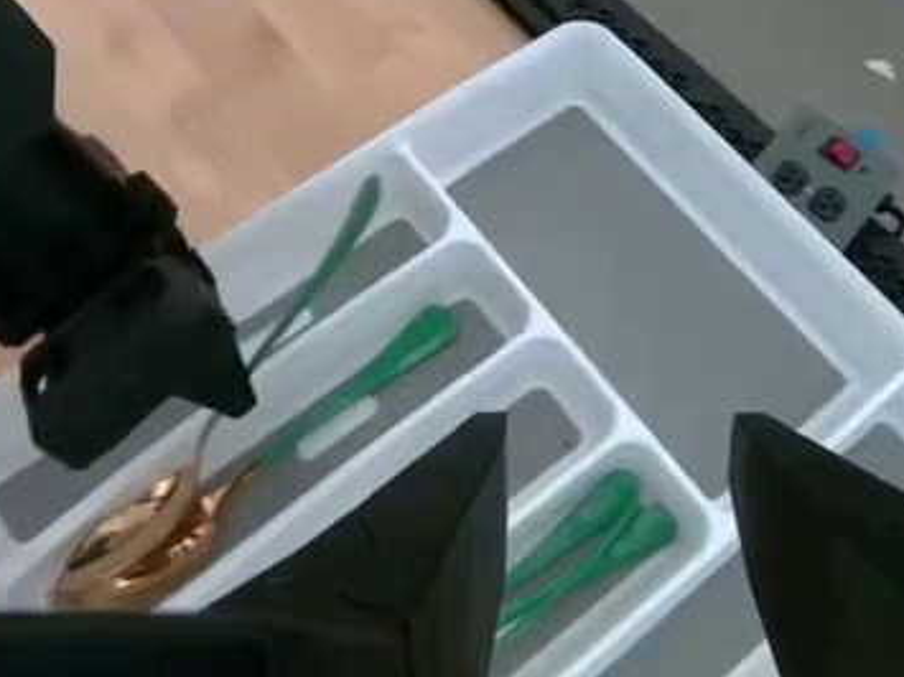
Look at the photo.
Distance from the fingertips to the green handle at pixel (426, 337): 29.7 cm.
